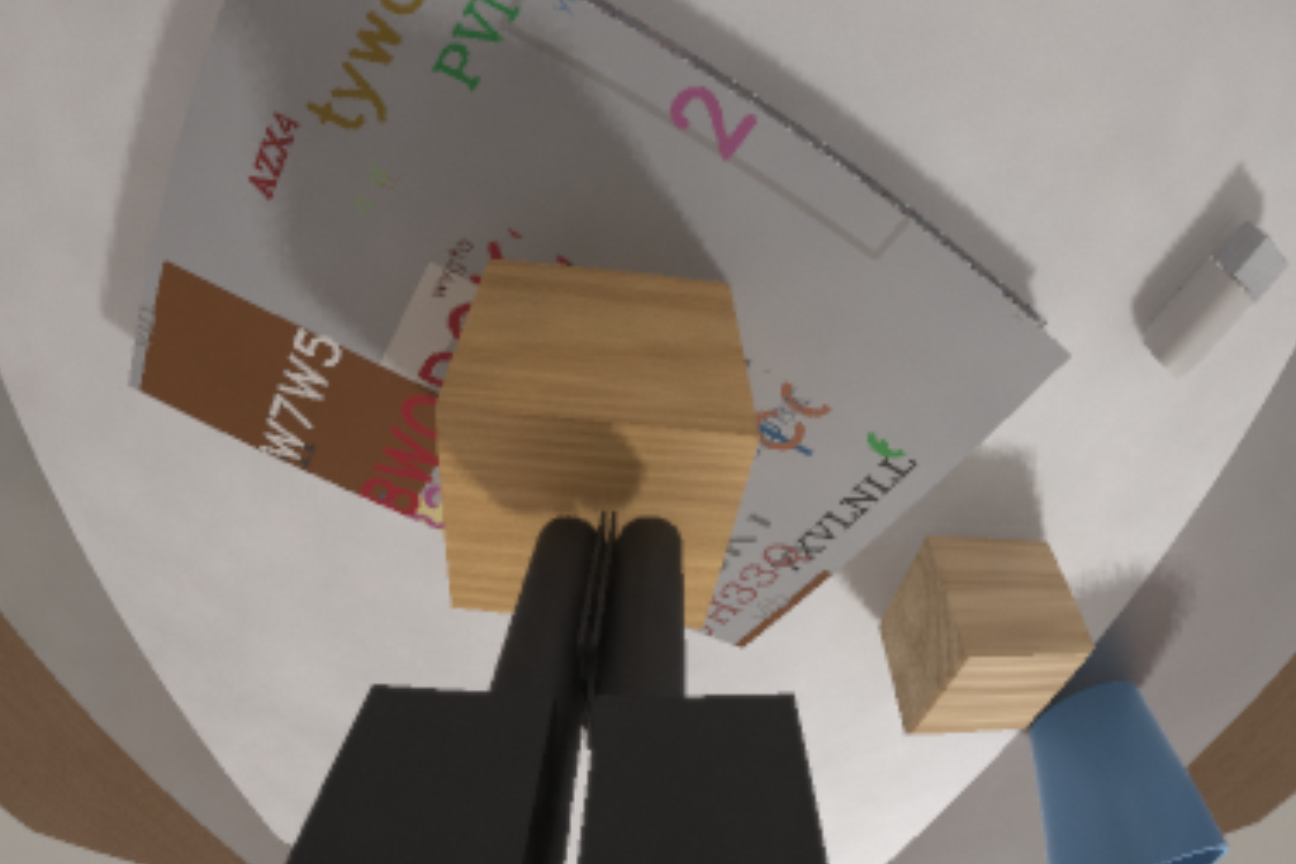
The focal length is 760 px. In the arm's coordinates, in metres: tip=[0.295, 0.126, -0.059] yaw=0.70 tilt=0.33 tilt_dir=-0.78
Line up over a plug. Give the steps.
Plug: at (1214, 302)
Where the gripper would land: (612, 527)
Offset right in the image ≈ 0.152 m
Offset up in the image ≈ 0.019 m
Image right, in the arm's axes = (cos(yaw), sin(yaw)) = (cos(0.70), sin(0.70)) = (0.765, 0.644)
Image up, in the arm's axes = (-sin(yaw), cos(yaw)) = (-0.644, 0.765)
Move = offset right × image right + offset up × image up = 0.152 × (0.765, 0.644) + 0.019 × (-0.644, 0.765) = (0.104, 0.112) m
Target = tip + move = (0.295, 0.126) + (0.104, 0.112) = (0.399, 0.238) m
Length of the move = √(0.104² + 0.112²) = 0.153 m
Already lined up (within 0.02 m)? 0.153 ≥ 0.02, so no
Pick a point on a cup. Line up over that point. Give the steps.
Cup: at (1114, 803)
Where the gripper would land: (612, 527)
Offset right in the image ≈ 0.196 m
Offset up in the image ≈ -0.187 m
Image right, in the arm's axes = (cos(yaw), sin(yaw)) = (cos(0.70), sin(0.70)) = (0.765, 0.644)
Image up, in the arm's axes = (-sin(yaw), cos(yaw)) = (-0.644, 0.765)
Move = offset right × image right + offset up × image up = 0.196 × (0.765, 0.644) + (-0.187) × (-0.644, 0.765) = (0.270, -0.017) m
Target = tip + move = (0.295, 0.126) + (0.270, -0.017) = (0.565, 0.109) m
Length of the move = √(0.270² + (-0.017)²) = 0.271 m
Already lined up (within 0.02 m)? 0.271 ≥ 0.02, so no
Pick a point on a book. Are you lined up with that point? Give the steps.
Book: at (540, 146)
Where the gripper would land: (612, 527)
Offset right in the image ≈ -0.013 m
Offset up in the image ≈ 0.050 m
Image right, in the arm's axes = (cos(yaw), sin(yaw)) = (cos(0.70), sin(0.70)) = (0.765, 0.644)
Image up, in the arm's axes = (-sin(yaw), cos(yaw)) = (-0.644, 0.765)
Move = offset right × image right + offset up × image up = -0.013 × (0.765, 0.644) + 0.050 × (-0.644, 0.765) = (-0.042, 0.030) m
Target = tip + move = (0.295, 0.126) + (-0.042, 0.030) = (0.253, 0.156) m
Length of the move = √((-0.042)² + 0.030²) = 0.052 m
Lined up (within 0.02 m)? 0.052 ≥ 0.02, so no
